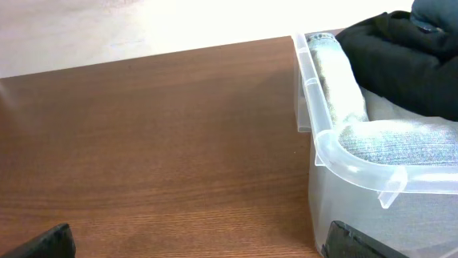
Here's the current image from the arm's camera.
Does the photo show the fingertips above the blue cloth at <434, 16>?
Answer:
No
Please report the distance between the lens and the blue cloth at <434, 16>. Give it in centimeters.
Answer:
Roughly 23 cm
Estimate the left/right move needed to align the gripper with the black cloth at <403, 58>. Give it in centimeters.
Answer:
Right by 17 cm
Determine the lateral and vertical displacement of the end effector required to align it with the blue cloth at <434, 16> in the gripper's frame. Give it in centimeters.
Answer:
Right by 21 cm, up by 7 cm
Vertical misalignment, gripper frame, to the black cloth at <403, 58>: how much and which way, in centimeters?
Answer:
Up by 4 cm
